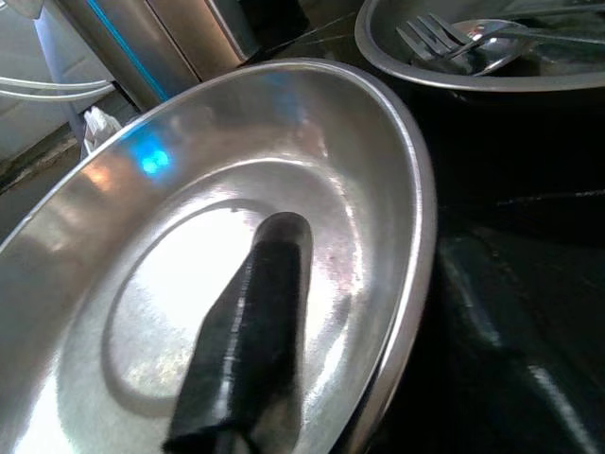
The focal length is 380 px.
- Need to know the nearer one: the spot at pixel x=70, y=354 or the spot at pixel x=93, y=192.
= spot at pixel x=70, y=354
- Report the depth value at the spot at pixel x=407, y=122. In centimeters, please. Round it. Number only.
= 10
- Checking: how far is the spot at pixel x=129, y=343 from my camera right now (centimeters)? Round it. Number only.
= 15
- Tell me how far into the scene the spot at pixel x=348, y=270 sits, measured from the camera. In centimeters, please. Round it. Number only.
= 12
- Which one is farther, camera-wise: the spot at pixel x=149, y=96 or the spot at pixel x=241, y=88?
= spot at pixel x=149, y=96
